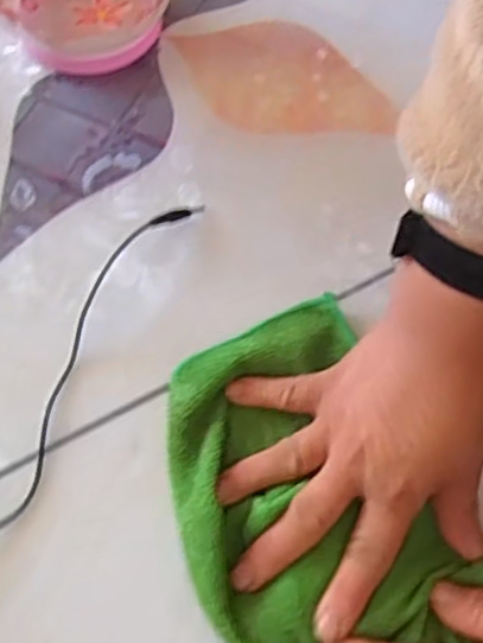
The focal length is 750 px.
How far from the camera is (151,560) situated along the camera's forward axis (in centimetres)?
40.5

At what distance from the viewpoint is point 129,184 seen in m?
0.482

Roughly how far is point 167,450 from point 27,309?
0.119 metres

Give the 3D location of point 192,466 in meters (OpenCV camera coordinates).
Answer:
(-0.025, 0.072, 0.408)

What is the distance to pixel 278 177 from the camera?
1.610ft

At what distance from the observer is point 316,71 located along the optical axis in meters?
0.523

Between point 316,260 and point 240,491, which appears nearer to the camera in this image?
point 240,491

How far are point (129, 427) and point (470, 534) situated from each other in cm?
18.3

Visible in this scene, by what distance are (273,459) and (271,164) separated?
0.642 feet

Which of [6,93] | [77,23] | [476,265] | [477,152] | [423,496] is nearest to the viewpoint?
[477,152]

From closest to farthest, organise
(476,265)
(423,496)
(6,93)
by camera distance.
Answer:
(476,265) → (423,496) → (6,93)

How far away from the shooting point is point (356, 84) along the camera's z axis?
0.519 meters

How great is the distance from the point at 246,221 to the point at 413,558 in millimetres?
213

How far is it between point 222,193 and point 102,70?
133 mm

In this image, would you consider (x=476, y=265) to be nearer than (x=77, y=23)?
Yes

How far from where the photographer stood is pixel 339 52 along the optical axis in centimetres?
53.1

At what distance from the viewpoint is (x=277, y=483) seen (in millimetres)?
404

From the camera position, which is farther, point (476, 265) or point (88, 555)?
point (88, 555)

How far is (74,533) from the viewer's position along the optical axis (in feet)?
1.331

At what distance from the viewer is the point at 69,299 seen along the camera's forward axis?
450 mm

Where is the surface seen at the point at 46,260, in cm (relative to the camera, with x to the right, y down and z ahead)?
(-11.9, -3.9, 45.9)

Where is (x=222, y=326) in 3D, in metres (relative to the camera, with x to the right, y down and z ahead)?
(-0.011, 0.001, 0.455)

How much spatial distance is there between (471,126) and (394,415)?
0.145 metres
